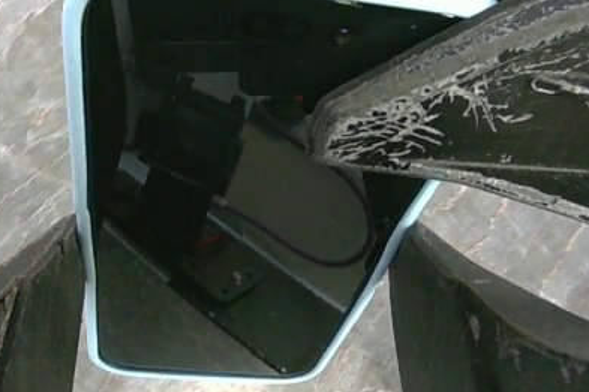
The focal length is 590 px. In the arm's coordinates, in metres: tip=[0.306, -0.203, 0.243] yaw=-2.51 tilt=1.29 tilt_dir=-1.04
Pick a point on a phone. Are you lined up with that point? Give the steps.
Phone: at (237, 253)
Going straight down, the gripper lands at: (244, 230)
Offset right in the image ≈ -0.005 m
Offset up in the image ≈ -0.009 m
Image right, in the arm's axes = (cos(yaw), sin(yaw)) = (cos(-2.51), sin(-2.51)) = (-0.807, -0.590)
Image up, in the arm's axes = (-sin(yaw), cos(yaw)) = (0.590, -0.807)
Move = offset right × image right + offset up × image up = -0.005 × (-0.807, -0.590) + (-0.009) × (0.590, -0.807) = (-0.001, 0.010) m
Goal = tip + move = (0.306, -0.203) + (-0.001, 0.010) = (0.305, -0.193) m
Distance to move = √((-0.001)² + 0.010²) = 0.010 m
Lined up (within 0.02 m)? 0.010 < 0.02, so yes
